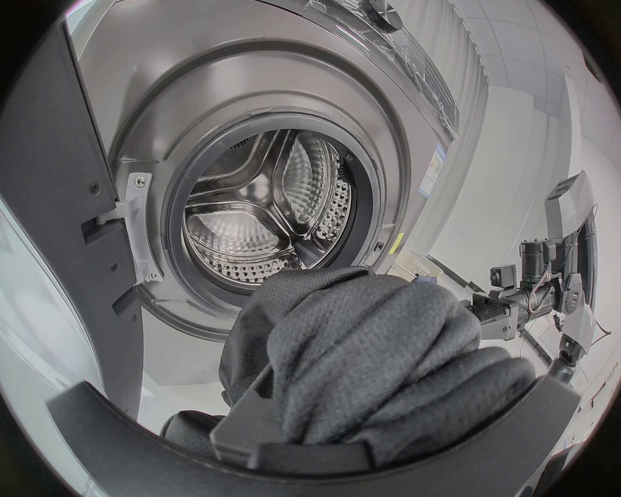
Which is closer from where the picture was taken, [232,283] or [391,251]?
[232,283]

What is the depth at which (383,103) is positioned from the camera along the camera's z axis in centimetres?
16.4

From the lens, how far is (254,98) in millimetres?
119

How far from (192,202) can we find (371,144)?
436 mm

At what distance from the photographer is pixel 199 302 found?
0.206 metres

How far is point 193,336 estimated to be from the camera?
0.223 m

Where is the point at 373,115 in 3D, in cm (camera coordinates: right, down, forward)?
(8.2, -17.4, 17.5)

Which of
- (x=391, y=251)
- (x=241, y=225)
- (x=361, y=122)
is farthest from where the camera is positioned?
(x=241, y=225)

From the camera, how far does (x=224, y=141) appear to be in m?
0.127

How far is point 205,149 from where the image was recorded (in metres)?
0.122

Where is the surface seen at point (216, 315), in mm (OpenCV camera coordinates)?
(-150, 107, 234)

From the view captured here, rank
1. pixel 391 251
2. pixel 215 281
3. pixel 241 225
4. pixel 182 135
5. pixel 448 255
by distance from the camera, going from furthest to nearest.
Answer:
1. pixel 448 255
2. pixel 241 225
3. pixel 391 251
4. pixel 215 281
5. pixel 182 135

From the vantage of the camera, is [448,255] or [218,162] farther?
[448,255]

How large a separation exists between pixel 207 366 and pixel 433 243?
2.570 metres

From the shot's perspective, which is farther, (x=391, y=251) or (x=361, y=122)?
(x=391, y=251)

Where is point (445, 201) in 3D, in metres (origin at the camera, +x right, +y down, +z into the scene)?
(1.601, -0.561, 1.621)

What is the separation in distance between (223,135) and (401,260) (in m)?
1.059

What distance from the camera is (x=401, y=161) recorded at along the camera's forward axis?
235mm

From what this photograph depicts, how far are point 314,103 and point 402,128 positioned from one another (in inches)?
5.62

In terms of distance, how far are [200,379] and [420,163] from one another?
697 mm

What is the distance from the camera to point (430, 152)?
246mm

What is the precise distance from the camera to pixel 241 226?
48.5 cm

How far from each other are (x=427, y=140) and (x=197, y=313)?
1.576ft
